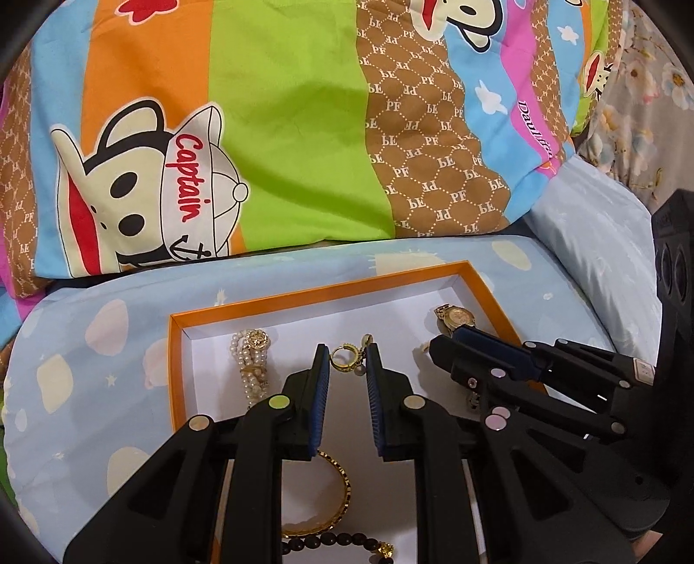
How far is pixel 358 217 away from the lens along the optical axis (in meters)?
0.251

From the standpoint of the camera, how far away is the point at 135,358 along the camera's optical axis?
132mm

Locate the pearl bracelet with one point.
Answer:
(253,369)

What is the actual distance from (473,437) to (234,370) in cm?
13.2

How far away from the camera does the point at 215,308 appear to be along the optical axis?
0.454ft

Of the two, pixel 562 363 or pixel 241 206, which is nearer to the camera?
pixel 562 363

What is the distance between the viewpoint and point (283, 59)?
6.88 inches

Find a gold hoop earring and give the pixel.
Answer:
[345,359]

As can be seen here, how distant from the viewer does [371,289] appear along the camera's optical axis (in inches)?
6.87

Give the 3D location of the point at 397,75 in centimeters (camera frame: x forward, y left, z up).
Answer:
(21.8, -5.4, 22.0)

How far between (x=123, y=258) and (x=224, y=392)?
0.559ft

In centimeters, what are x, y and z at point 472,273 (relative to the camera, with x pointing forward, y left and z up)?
(18.5, -9.4, 0.6)

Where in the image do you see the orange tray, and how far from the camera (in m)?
(304, 296), 0.157 m

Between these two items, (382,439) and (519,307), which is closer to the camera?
(382,439)

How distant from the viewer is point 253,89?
7.03 inches

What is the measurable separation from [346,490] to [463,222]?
0.842ft

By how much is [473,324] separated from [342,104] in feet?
0.728

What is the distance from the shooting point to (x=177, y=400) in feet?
0.348

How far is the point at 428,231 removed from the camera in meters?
0.256

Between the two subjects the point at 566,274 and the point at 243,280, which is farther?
the point at 566,274
